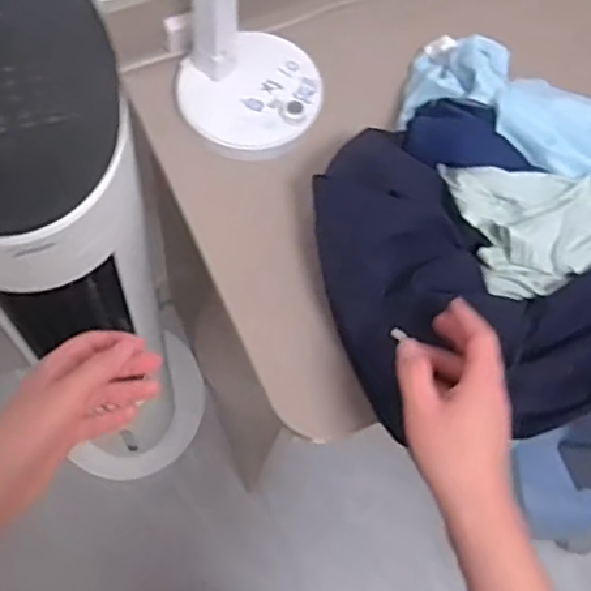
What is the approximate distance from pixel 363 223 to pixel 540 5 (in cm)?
83.8

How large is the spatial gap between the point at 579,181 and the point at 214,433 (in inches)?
36.30

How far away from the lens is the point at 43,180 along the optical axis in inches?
19.48

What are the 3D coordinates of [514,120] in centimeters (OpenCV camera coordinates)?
(19.6, -16.2, 68.0)

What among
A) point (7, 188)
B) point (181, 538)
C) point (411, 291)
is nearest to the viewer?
point (7, 188)

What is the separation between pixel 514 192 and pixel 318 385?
240mm

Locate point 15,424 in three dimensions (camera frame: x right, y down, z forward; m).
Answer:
(-0.170, 0.077, 0.429)

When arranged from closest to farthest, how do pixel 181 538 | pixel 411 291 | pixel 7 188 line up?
1. pixel 7 188
2. pixel 411 291
3. pixel 181 538

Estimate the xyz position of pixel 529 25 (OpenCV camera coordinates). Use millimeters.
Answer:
(393, -467, 1263)

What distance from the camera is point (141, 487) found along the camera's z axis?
1393 mm

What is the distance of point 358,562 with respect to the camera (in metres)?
1.331

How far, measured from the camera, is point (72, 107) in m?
0.503

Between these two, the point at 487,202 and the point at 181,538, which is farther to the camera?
the point at 181,538

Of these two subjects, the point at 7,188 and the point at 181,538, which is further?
the point at 181,538

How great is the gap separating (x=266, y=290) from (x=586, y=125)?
1.073 ft

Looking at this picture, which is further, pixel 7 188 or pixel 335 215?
pixel 335 215

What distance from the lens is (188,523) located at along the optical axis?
1.392 metres

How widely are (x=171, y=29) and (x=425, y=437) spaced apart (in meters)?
0.476

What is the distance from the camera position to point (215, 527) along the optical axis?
4.550 feet

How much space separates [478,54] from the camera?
2.268 ft

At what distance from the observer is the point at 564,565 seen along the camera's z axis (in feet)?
4.698

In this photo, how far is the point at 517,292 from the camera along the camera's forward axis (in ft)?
2.077

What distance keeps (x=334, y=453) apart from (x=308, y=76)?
0.817 m
